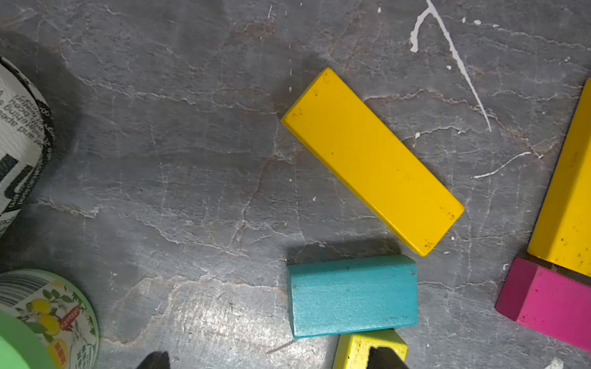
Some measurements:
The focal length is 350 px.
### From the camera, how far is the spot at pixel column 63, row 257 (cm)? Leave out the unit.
15.5

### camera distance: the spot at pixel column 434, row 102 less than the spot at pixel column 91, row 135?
no

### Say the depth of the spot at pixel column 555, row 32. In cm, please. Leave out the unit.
18.7

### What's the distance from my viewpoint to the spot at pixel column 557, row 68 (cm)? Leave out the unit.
18.9

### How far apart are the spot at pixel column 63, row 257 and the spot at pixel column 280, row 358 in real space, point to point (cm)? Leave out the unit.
11.5

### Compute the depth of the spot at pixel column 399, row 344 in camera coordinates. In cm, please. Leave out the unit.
17.1

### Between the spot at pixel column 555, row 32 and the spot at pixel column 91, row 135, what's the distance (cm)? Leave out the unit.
23.6

